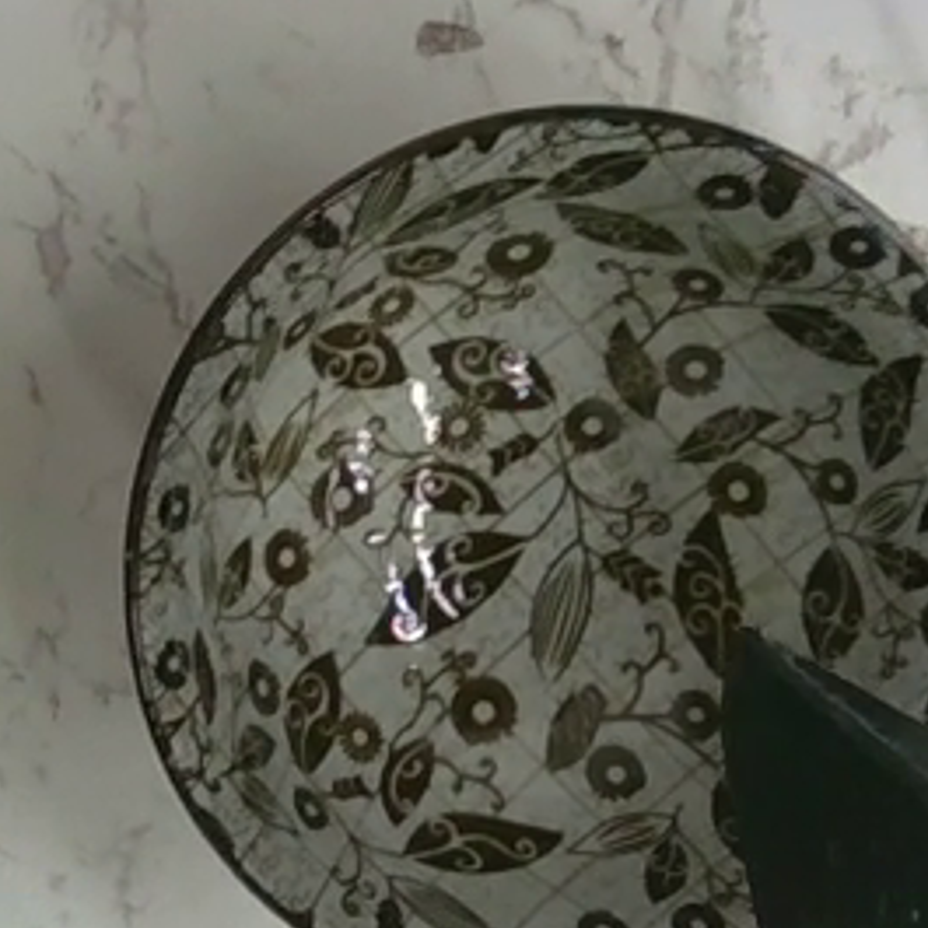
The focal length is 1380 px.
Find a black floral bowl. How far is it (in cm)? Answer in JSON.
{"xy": [586, 393], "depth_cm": 21.7}
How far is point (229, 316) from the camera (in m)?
0.169
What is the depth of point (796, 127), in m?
0.227
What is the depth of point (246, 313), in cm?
17.1
